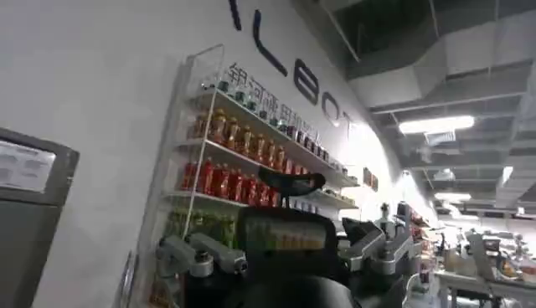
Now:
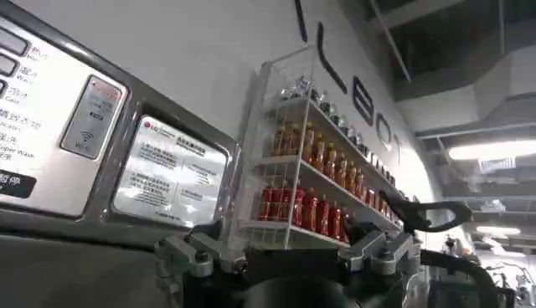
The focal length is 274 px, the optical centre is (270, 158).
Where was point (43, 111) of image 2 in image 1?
out of view
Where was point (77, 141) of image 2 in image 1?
out of view
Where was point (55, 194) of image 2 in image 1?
out of view
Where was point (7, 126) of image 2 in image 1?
out of view
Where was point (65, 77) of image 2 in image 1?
out of view
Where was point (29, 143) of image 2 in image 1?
out of view
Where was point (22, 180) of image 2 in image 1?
out of view
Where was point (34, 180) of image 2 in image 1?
out of view
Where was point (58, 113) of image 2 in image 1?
out of view
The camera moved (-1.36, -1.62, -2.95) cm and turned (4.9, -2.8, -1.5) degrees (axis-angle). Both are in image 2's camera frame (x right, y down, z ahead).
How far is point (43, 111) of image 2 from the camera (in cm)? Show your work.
In image 1: out of view, so can't triangulate
Depth by eye ≈ 18.5 cm
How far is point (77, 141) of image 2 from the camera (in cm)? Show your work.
In image 1: out of view, so can't triangulate
Depth by eye ≈ 19.9 cm
